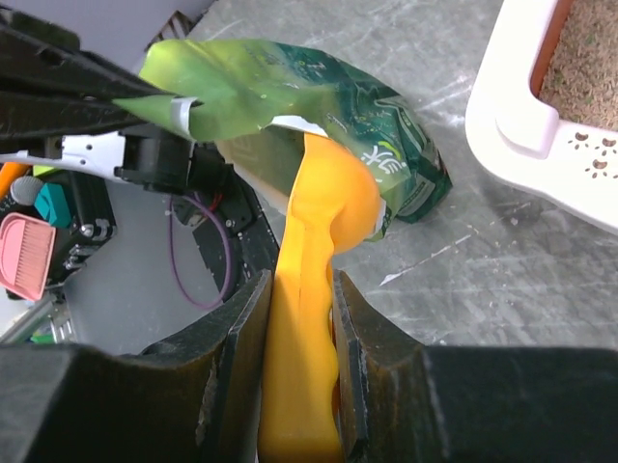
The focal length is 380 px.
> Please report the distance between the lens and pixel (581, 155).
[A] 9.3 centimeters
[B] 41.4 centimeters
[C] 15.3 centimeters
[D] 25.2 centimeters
D
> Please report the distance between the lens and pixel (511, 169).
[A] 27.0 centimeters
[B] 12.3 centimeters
A
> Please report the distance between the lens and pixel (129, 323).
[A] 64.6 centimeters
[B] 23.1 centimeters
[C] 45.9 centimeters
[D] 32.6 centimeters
A
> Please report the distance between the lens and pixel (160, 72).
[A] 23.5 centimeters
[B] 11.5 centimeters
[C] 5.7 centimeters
A
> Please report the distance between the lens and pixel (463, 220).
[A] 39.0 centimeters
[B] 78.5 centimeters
A
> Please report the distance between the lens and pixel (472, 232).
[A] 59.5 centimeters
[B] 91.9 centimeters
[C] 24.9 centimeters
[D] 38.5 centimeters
D
